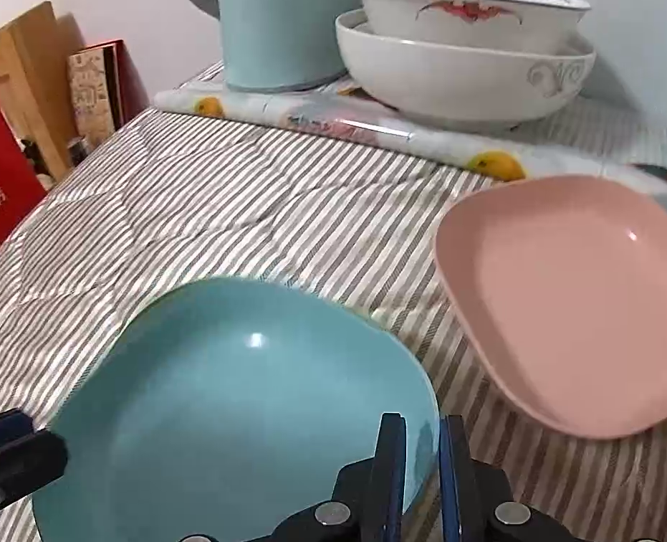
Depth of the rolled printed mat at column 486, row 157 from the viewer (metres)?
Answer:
~0.256 metres
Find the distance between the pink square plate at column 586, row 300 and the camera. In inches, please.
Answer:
~7.9 inches
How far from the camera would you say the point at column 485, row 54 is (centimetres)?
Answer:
~21.9 centimetres
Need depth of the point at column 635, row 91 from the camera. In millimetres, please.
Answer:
~328 millimetres
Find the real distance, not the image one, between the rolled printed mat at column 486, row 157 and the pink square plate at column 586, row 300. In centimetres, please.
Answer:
~10.9 centimetres
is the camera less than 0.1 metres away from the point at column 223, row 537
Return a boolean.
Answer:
false
